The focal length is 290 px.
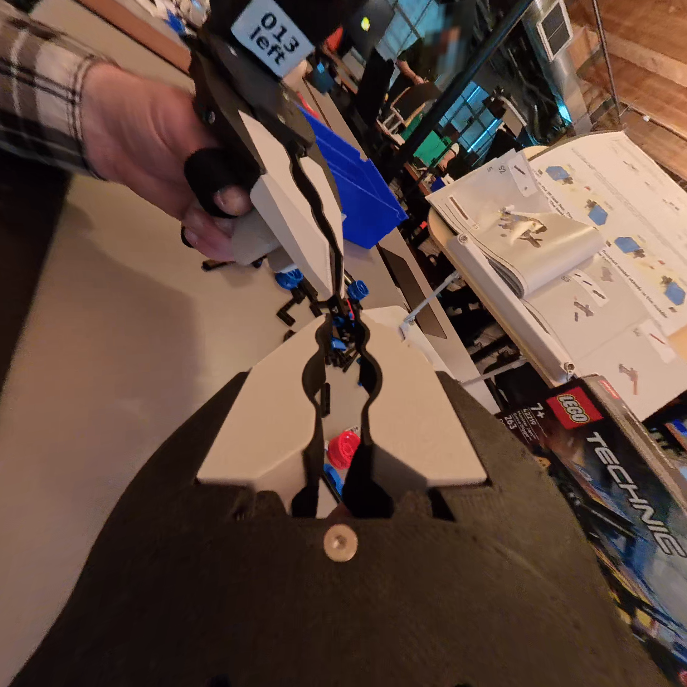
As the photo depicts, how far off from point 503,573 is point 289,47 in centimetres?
25.7

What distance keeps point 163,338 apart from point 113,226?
0.417 feet

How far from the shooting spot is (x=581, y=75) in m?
4.784

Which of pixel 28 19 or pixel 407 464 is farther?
pixel 28 19

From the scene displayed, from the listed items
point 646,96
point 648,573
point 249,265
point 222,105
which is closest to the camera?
point 222,105

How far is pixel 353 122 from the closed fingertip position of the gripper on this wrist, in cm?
300.5

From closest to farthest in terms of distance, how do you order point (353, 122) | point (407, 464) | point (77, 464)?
point (407, 464) < point (77, 464) < point (353, 122)

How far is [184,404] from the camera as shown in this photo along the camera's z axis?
221mm

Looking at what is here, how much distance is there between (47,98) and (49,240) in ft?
0.303

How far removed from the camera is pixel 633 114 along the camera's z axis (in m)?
4.734

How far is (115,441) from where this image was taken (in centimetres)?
18.4

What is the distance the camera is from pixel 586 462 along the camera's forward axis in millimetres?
245

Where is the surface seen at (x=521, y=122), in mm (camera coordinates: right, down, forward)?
(1176, -1465, 1908)

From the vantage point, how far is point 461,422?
0.077 metres

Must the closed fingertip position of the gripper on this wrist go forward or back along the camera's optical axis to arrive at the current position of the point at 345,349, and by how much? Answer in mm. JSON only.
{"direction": "forward", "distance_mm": 221}

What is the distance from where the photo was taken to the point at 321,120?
36.14 inches

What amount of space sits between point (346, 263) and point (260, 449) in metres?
0.493

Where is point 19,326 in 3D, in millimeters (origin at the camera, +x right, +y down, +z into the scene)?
(-200, -10, 178)

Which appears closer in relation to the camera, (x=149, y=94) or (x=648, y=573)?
(x=149, y=94)

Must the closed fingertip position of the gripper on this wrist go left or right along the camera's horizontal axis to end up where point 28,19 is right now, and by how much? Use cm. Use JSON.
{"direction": "left", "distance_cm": 19.7}

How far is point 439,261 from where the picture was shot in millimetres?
2530

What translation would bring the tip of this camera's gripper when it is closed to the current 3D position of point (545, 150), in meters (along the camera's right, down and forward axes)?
(0.289, -0.261, 0.261)

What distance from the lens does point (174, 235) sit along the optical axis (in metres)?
0.310

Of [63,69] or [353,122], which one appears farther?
[353,122]

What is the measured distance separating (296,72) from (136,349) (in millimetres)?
921

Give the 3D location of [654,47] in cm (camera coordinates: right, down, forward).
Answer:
(358.0, -340.7, 331.3)

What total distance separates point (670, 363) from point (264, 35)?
0.497 meters
